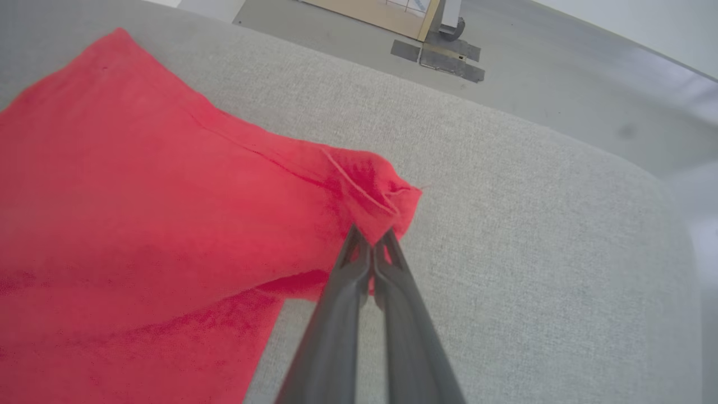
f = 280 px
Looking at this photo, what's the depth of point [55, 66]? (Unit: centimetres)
Roughly 21.0 cm from the viewpoint.
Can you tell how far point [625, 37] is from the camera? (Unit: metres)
I'd say 0.730 m.
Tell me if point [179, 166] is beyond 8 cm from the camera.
Yes
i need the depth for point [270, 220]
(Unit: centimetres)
That's 18.5 cm.
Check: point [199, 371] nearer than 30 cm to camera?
Yes
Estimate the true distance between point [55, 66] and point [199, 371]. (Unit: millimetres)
It's about 266 mm.
